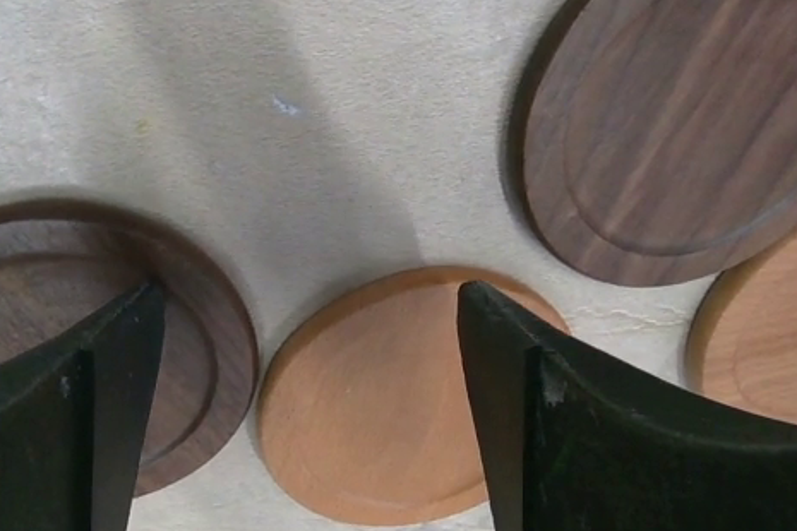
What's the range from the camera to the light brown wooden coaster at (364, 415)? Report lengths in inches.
7.1 inches

